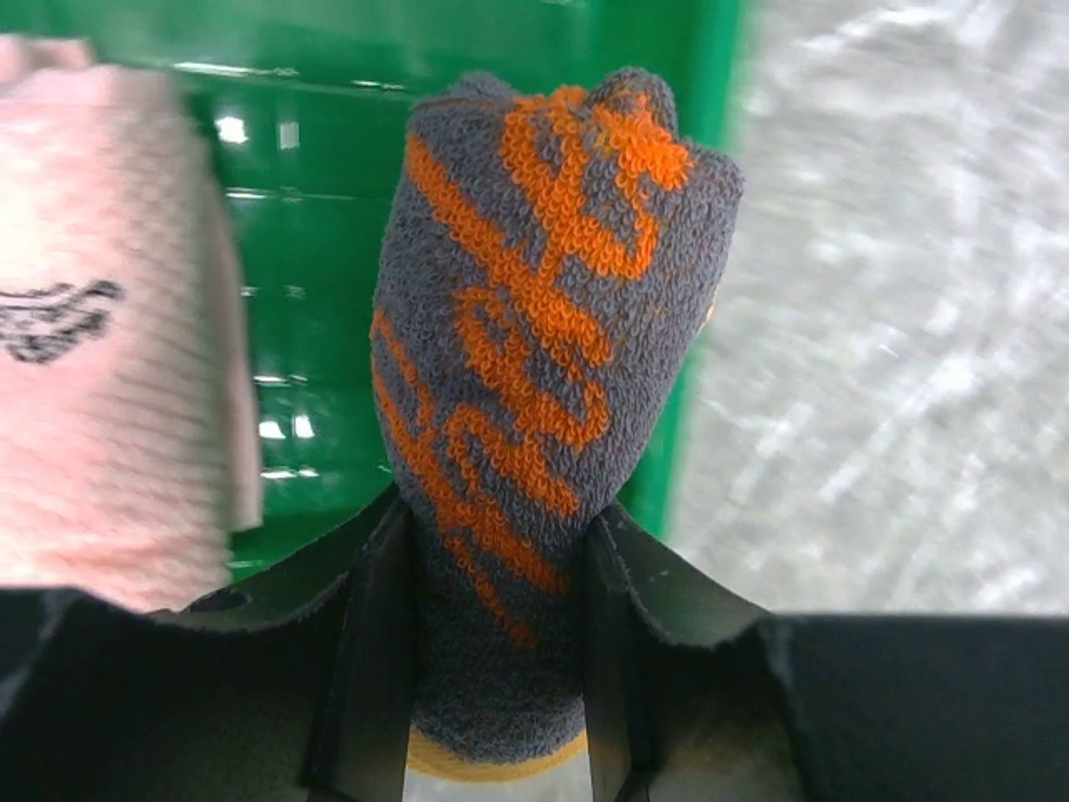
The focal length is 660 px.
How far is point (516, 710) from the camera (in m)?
0.116
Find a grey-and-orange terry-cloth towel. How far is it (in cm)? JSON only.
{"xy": [558, 234], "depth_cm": 8.9}
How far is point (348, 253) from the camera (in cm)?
18.7
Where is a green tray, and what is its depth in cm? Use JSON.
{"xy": [303, 87], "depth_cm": 17.0}
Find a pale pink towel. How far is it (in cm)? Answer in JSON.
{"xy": [124, 480], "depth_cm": 14.0}
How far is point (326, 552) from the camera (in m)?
0.094
